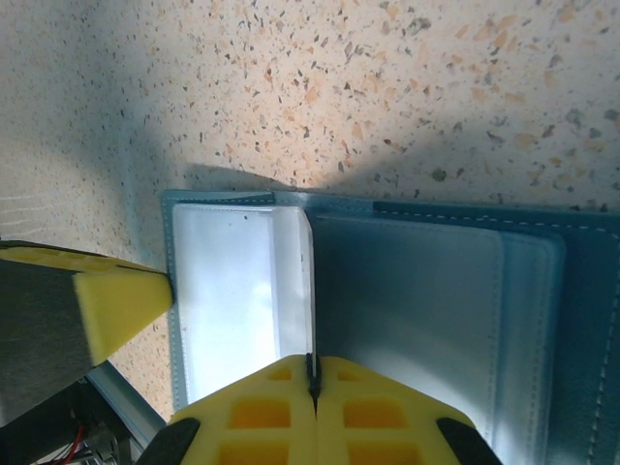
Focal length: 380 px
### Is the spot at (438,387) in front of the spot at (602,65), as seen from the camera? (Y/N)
N

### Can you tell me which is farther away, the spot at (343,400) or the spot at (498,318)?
the spot at (498,318)

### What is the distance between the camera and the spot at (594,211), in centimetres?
7.7 cm

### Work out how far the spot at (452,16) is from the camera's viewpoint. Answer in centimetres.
8.7 cm

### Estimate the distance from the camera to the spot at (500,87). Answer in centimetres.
8.3 cm

